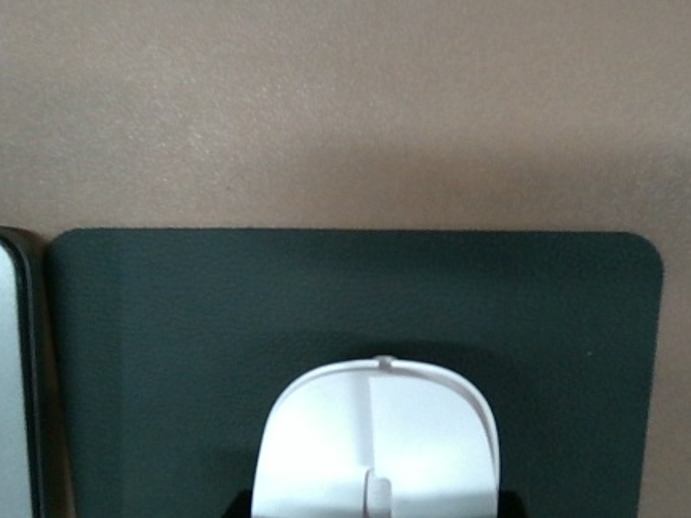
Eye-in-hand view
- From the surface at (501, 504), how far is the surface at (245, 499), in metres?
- 0.064 metres
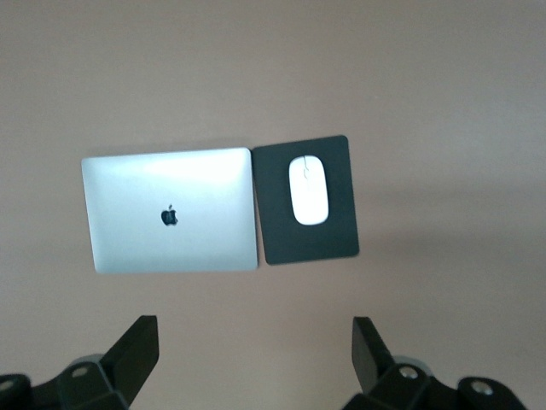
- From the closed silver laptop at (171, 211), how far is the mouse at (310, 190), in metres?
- 0.243 metres
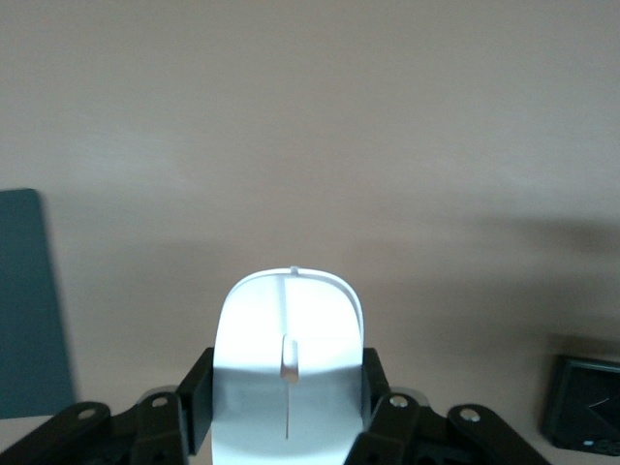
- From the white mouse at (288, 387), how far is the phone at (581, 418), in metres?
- 0.326 metres
